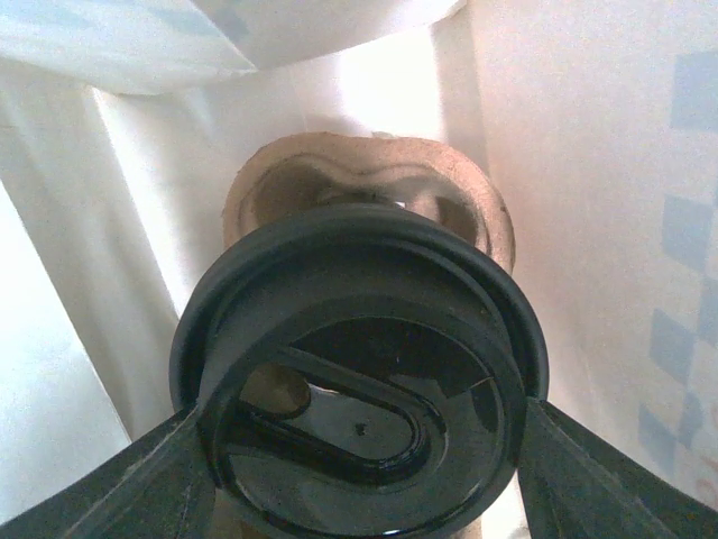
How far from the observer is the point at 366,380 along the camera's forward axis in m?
0.084

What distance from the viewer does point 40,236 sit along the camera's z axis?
0.498 feet

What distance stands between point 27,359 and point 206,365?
0.108 metres

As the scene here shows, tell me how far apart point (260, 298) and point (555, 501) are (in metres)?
0.065

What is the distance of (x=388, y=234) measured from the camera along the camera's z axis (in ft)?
0.289

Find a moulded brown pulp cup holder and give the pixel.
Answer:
(370, 185)

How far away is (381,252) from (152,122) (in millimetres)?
130

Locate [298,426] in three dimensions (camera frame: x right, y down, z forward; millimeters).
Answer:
(-12, 33, 92)

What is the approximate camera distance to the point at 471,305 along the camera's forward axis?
0.087 m

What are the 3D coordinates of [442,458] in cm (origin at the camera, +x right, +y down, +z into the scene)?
(1.8, 3.9, 9.1)

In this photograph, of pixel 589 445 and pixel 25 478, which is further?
pixel 25 478

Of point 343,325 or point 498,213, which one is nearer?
point 343,325

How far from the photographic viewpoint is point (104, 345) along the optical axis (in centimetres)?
16.8

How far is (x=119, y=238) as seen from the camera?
0.168 metres

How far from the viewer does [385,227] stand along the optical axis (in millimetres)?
87

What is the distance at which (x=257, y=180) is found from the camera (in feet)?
0.425

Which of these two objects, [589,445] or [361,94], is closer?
[589,445]

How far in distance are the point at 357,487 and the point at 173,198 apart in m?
0.136

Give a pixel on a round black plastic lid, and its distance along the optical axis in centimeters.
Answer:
(359,381), 8.4 centimeters
